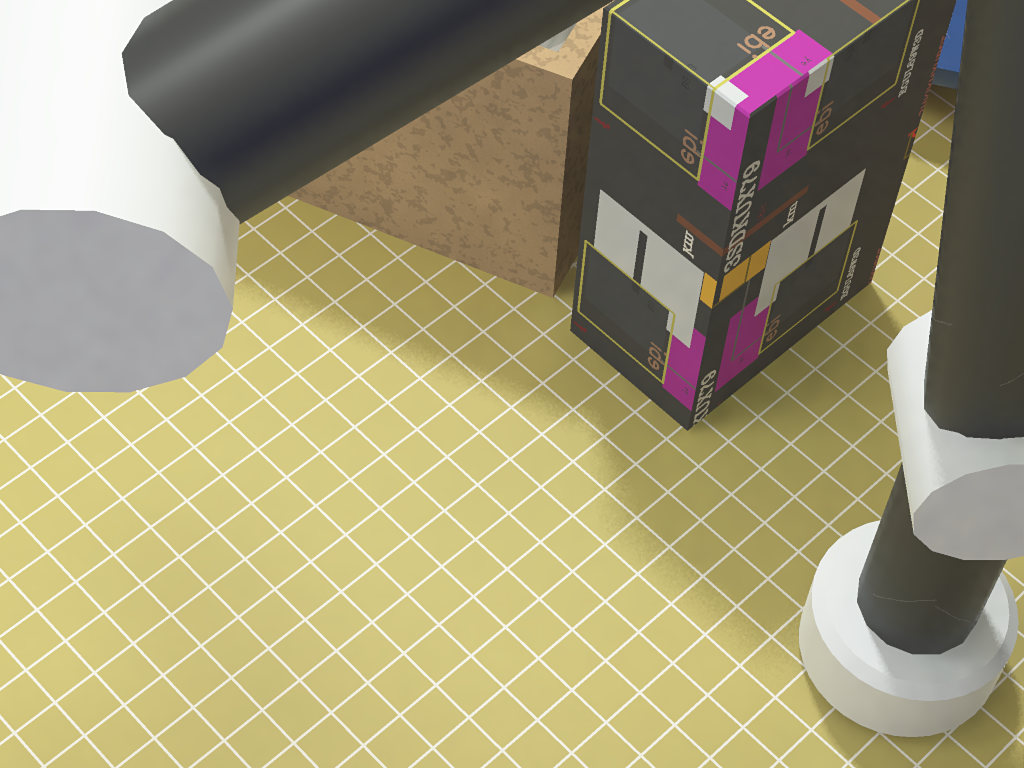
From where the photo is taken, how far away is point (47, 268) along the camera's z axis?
326 millimetres

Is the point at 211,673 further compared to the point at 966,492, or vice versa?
the point at 211,673

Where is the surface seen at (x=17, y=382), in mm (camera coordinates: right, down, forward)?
(-182, -1, 723)

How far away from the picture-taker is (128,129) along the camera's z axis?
0.327 meters

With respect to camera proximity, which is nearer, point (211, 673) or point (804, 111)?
point (804, 111)

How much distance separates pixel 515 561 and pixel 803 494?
0.355ft

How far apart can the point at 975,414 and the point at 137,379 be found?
257mm

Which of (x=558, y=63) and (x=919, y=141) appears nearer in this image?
(x=558, y=63)

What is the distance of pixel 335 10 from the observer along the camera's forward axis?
0.328m

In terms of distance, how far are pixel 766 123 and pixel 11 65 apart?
308 millimetres

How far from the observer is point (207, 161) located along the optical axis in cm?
33.3

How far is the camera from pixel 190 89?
330 millimetres

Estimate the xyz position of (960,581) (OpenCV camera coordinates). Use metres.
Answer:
(0.136, 0.060, 0.594)

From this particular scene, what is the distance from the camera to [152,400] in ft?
2.366

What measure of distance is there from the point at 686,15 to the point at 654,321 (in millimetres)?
127

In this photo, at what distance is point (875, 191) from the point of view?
2.305 ft

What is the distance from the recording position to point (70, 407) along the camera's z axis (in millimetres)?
718
